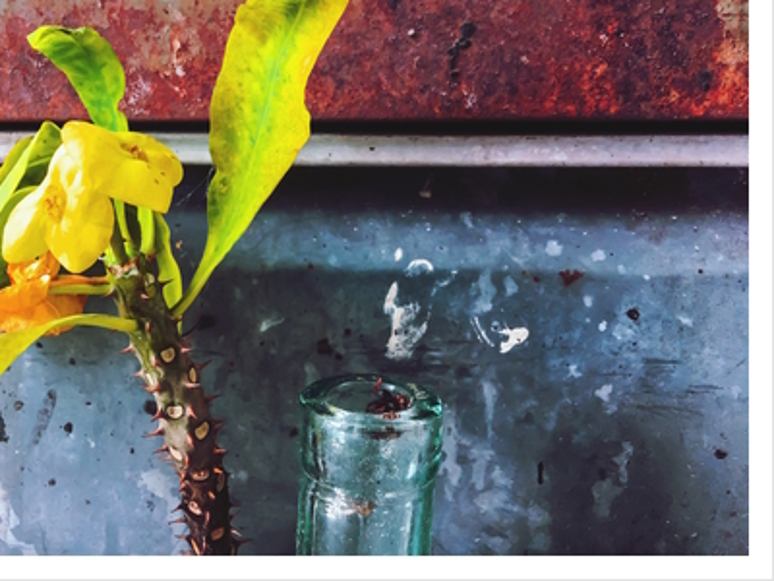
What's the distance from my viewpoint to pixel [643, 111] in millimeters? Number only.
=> 211
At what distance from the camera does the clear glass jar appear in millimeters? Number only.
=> 183
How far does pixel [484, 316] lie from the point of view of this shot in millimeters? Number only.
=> 220
